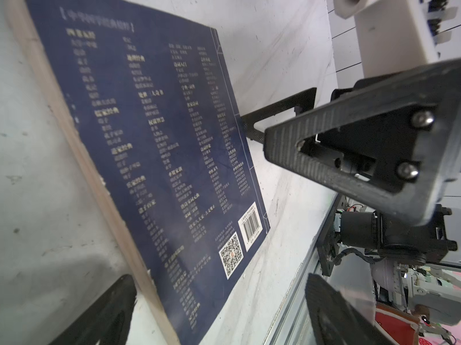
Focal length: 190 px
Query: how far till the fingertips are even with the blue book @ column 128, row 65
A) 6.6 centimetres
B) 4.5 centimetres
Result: B) 4.5 centimetres
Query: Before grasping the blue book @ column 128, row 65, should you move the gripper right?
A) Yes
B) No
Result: B) No
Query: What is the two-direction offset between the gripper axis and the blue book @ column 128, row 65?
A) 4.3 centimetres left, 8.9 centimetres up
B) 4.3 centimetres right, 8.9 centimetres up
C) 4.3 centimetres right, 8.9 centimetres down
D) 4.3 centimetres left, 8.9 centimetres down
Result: A) 4.3 centimetres left, 8.9 centimetres up
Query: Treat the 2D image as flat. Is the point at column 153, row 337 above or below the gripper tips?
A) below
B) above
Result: A) below
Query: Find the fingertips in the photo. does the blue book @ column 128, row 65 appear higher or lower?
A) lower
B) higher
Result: B) higher
